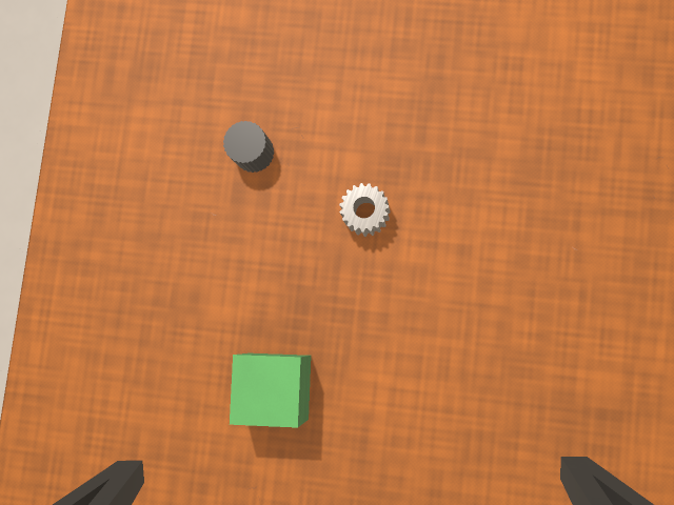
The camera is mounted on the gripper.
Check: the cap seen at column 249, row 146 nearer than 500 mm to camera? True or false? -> True
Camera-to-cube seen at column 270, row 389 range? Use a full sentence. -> From the lens, the cube seen at column 270, row 389 is about 390 mm away.
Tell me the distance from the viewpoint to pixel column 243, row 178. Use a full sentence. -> Pixel column 243, row 178 sits 445 mm from the camera.
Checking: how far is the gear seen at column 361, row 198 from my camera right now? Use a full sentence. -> The camera is separated from the gear seen at column 361, row 198 by 419 mm.
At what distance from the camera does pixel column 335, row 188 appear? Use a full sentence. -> From the lens, pixel column 335, row 188 is about 437 mm away.
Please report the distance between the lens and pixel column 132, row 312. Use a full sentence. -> Seen from the camera, pixel column 132, row 312 lies at a depth of 443 mm.
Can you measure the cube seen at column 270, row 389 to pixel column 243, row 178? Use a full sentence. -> The direct distance between the cube seen at column 270, row 389 and pixel column 243, row 178 works out to 135 mm.
